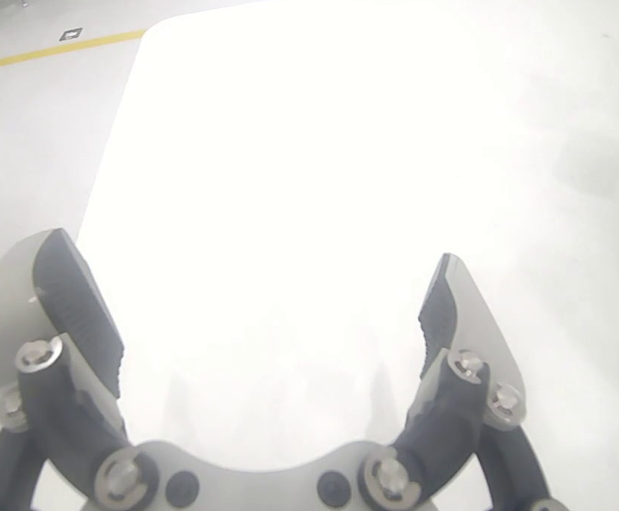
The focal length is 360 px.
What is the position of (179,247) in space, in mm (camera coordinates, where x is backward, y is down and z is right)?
(-257, -6, -97)

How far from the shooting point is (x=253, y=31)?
0.420 m

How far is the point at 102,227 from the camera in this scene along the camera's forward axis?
0.271m

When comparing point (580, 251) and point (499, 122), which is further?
point (499, 122)

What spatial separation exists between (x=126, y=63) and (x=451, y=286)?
2.053m

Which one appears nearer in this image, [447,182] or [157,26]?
[447,182]

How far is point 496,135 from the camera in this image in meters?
0.304

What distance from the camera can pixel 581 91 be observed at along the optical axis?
1.083ft

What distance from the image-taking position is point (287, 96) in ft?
1.136

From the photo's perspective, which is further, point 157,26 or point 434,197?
point 157,26

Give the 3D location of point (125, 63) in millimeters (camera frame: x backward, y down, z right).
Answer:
(-1645, -966, -922)

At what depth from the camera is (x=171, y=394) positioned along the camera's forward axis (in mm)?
202

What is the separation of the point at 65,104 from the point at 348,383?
6.237ft

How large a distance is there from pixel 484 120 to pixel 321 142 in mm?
139

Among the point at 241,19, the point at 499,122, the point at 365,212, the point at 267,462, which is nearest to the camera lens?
the point at 267,462

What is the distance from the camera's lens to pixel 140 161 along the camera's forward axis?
308 millimetres

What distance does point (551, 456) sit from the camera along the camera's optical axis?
18.4 centimetres

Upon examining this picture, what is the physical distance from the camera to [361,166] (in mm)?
292

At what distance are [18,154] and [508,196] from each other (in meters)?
1.774

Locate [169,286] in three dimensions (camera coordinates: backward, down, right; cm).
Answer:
(-24.0, 2.1, -9.7)

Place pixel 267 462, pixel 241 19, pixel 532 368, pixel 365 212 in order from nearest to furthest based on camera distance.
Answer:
pixel 267 462, pixel 532 368, pixel 365 212, pixel 241 19

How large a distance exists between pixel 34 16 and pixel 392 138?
3.028 m

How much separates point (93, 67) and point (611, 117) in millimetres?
2090
